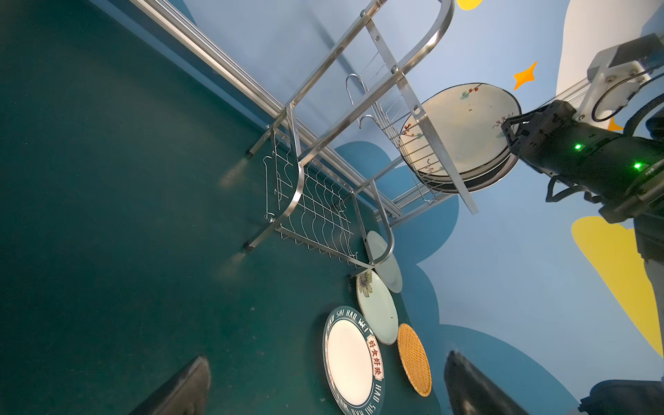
Measured from the camera, the point at (181, 31) is 0.396 m away.
The distance between the lens and the point at (263, 297) is 0.377 m.
The real-world distance between the point at (108, 241) and the point at (441, 69) is approximately 0.744 m.
Of the point at (300, 123) and the point at (122, 292), the one farther from the camera is the point at (300, 123).
The 3D distance between the point at (122, 292) and the point at (263, 297) comes to 0.179 m.
Compared with the point at (108, 241), the point at (443, 310) is farther from the lens by 0.535 m.
